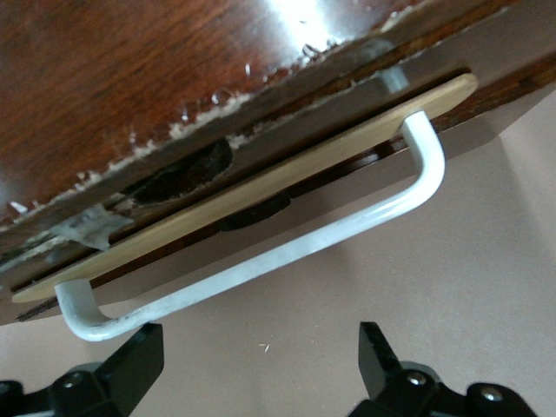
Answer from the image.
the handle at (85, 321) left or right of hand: left
